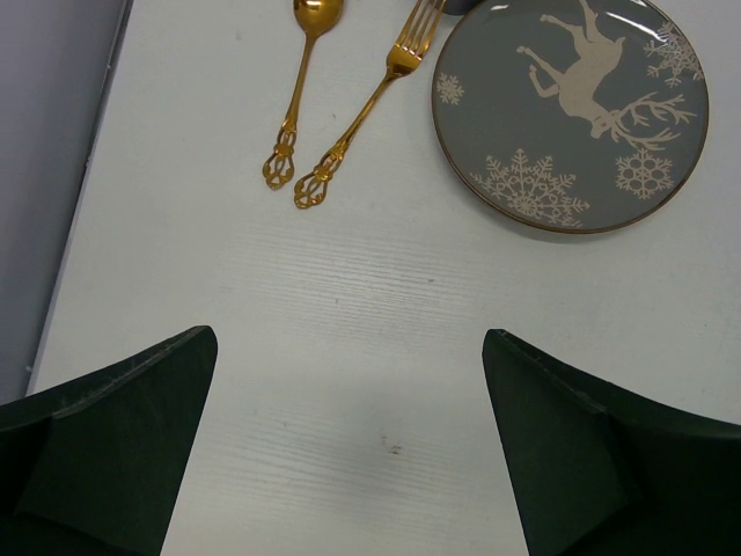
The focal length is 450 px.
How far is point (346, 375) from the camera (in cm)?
34.2
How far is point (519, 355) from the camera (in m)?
0.12
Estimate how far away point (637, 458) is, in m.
0.07
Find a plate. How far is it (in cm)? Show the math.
Pixel: (570, 103)
Edges: (433, 116), (708, 116)
Span in the image = 708 - 433 = 275 px
True span ~ 21.0 cm
Distance = focal length * true span / span in the image = 450 * 21.0 / 275 = 34.4 cm
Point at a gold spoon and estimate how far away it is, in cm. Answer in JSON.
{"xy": [315, 26], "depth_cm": 37.4}
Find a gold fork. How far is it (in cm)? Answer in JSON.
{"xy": [408, 52], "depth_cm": 37.2}
